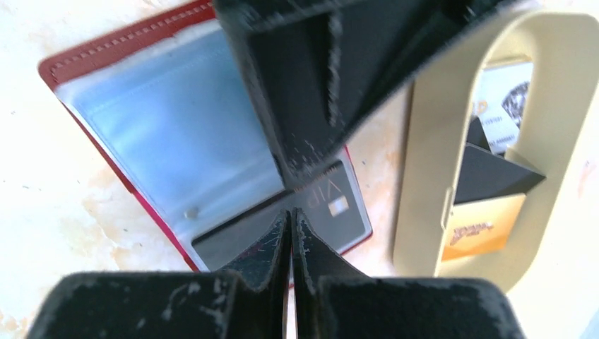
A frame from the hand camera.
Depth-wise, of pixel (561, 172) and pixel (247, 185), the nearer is pixel (247, 185).
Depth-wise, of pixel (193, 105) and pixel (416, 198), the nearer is pixel (193, 105).
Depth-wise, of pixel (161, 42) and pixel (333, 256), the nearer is pixel (333, 256).
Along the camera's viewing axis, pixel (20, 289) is 13 centimetres out.
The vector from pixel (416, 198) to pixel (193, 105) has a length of 13 centimetres.
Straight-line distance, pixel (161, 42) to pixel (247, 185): 7 centimetres.
